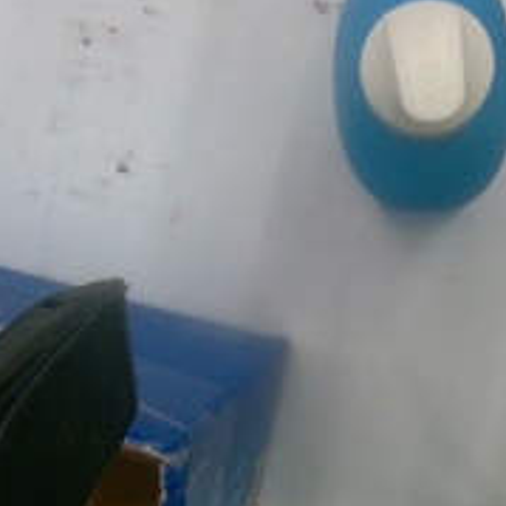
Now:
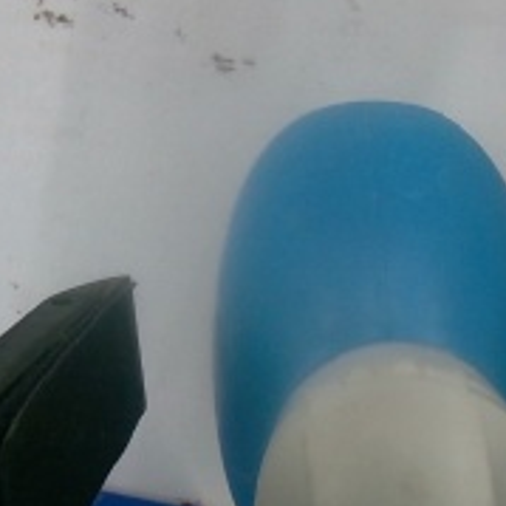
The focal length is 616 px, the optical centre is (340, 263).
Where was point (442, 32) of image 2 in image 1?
out of view
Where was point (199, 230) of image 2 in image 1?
[298, 126]
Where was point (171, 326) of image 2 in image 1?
[273, 198]
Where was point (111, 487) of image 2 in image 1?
[222, 322]
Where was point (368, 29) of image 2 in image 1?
out of view
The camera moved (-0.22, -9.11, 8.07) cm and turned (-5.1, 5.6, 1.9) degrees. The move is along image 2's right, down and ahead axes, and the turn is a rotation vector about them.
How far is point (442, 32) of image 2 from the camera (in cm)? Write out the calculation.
Same point in image 1: out of view, so can't triangulate
Depth ≈ 23.8 cm
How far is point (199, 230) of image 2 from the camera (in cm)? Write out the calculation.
Same point in image 1: (298, 126)
Lens distortion: small
Without the rotation = (298, 126) rotated by (5.1, -5.6, -1.9) degrees = (229, 68)
Parallax in y = 68 - 230 = -162 px
Pixels from centre = 68 - 263 = -195 px
Depth = (focal length * move down - pixels from centre * move ahead) / parallax = (616 * (-9.11) - (-195) * 8.07) / (-162) = (-5611.76 - (-1573.65)) / (-162) = -4038.11 / (-162) = 24.9 cm
